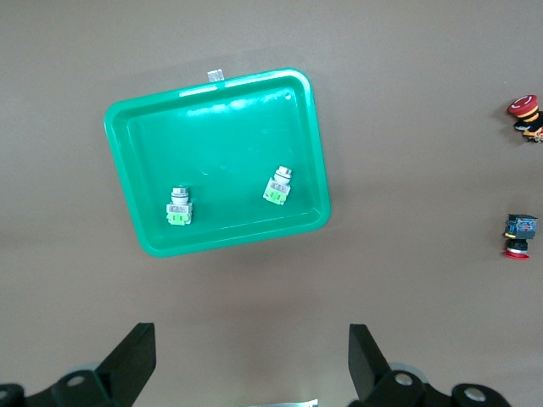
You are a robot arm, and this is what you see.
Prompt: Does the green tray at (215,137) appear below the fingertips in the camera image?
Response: no

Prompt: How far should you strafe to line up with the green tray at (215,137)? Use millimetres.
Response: left: 87

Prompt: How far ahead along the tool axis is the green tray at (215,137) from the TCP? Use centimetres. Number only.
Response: 39.8

